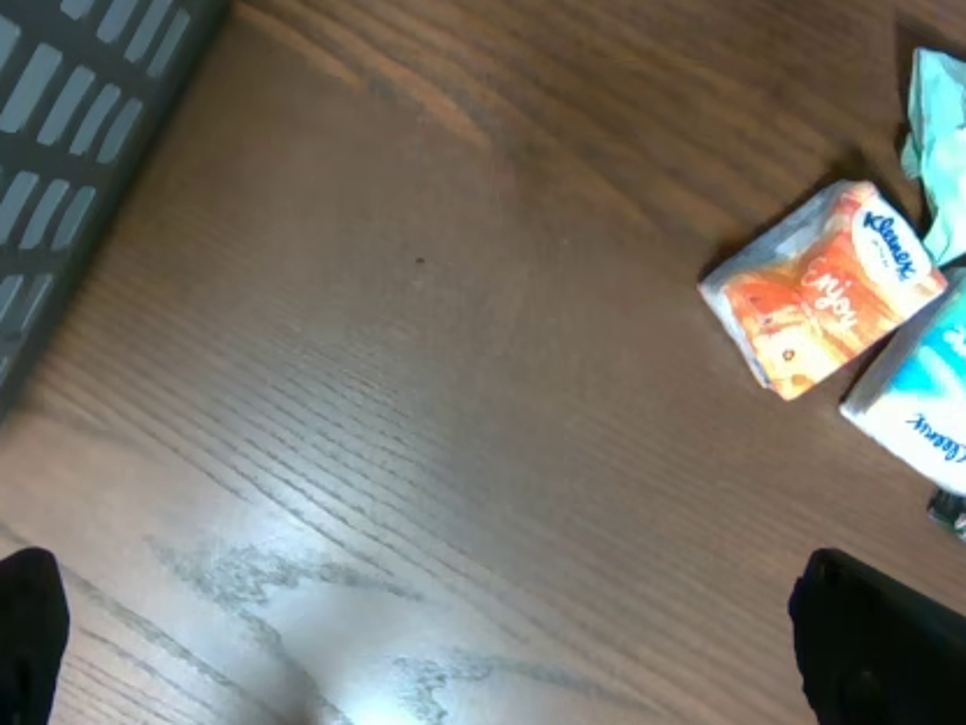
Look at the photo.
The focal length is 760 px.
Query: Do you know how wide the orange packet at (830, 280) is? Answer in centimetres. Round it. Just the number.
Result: 7
